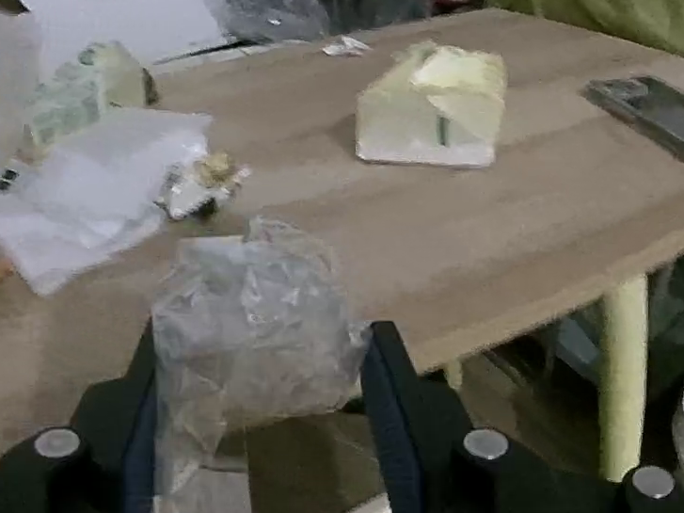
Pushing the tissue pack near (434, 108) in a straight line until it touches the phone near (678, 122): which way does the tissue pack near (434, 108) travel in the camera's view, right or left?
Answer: right
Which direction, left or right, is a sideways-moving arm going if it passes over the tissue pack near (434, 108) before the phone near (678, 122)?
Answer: right
